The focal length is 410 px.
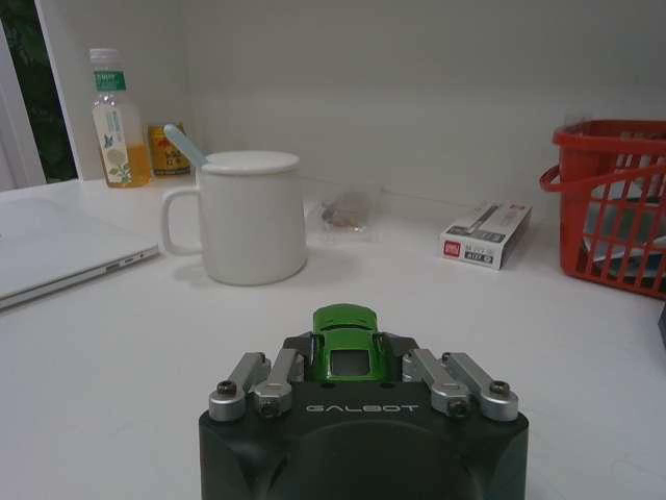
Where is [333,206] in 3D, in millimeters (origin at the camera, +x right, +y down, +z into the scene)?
(7, -56, 487)

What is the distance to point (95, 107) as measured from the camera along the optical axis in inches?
24.08

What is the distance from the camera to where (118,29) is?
0.699 metres

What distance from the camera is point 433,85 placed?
51.9 cm

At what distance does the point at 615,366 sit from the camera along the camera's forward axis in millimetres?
235

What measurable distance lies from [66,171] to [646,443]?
8.658 ft

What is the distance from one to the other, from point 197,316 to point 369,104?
419 millimetres

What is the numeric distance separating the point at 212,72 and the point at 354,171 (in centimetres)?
36.2

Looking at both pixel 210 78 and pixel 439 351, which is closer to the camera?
pixel 439 351

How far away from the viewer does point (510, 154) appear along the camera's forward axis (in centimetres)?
48.6

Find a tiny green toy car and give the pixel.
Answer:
(346,328)

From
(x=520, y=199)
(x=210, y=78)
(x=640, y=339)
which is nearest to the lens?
(x=640, y=339)

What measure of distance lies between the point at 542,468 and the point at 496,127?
0.411 meters

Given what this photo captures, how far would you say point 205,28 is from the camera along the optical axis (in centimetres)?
74.6

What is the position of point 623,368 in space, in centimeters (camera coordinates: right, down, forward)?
(17.1, 6.6, 23.4)

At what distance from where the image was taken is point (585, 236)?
31.8 centimetres

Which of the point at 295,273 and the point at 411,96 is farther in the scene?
the point at 411,96

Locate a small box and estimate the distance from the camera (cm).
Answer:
(488, 234), 37.5 cm

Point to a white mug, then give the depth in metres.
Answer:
(251,218), 0.314 metres

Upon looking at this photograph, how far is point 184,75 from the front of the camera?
0.812 m
